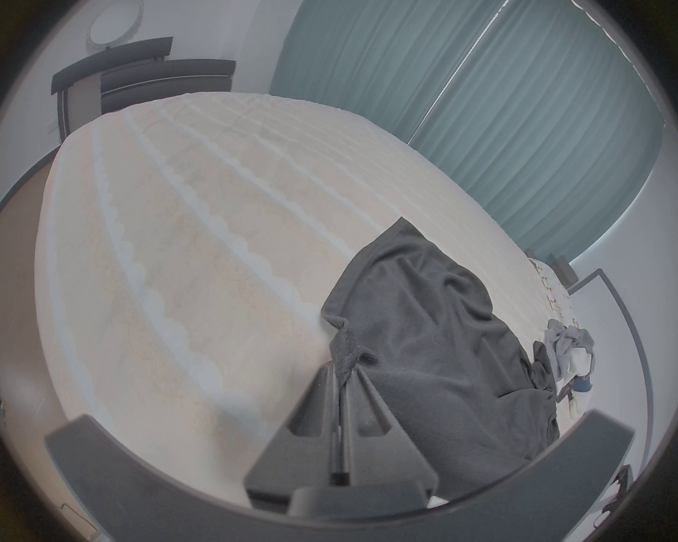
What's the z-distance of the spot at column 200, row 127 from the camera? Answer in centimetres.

about 21 centimetres

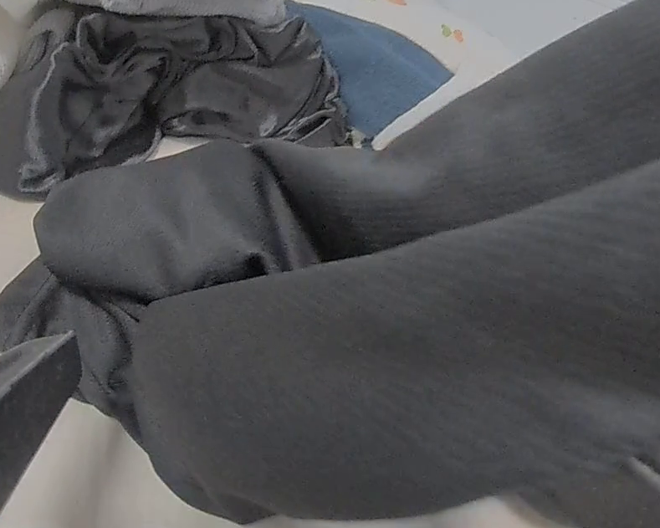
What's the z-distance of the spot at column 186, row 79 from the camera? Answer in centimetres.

about 24 centimetres

